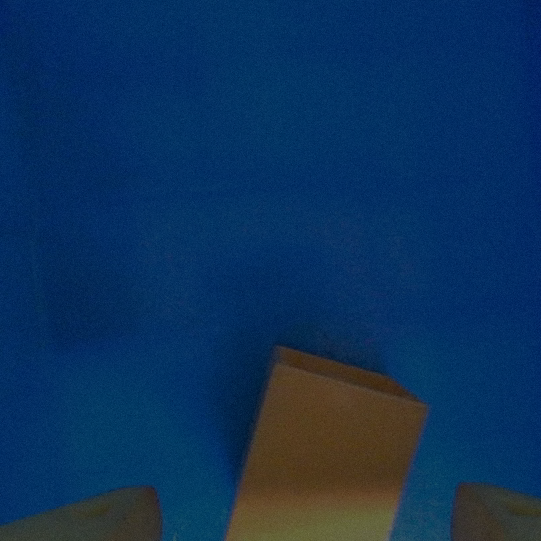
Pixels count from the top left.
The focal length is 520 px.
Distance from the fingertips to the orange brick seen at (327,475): 0.012 m.
